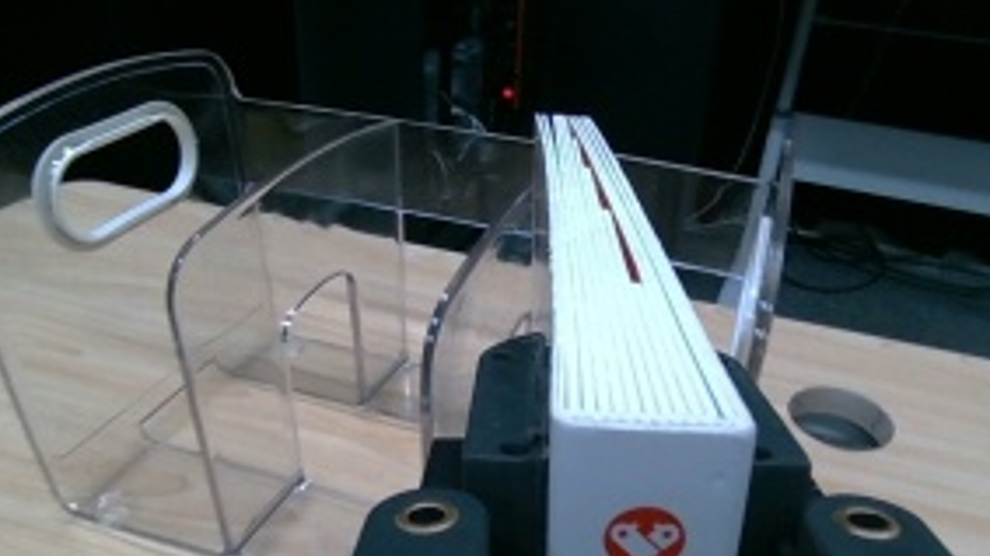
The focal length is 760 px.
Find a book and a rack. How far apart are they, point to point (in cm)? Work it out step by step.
Book: pixel (638, 466), depth ≈ 7.2 cm
Rack: pixel (239, 309), depth ≈ 24.4 cm
Gap across the image ≈ 11.0 cm
Depth gap = 24.4 − 7.2 = 17.2 cm
Distance = √(gap across the image² + depth gap²) = √(11.0² + 17.2²) = 20.4 cm
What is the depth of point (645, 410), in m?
0.072
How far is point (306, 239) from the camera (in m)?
0.271
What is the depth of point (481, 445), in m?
0.083
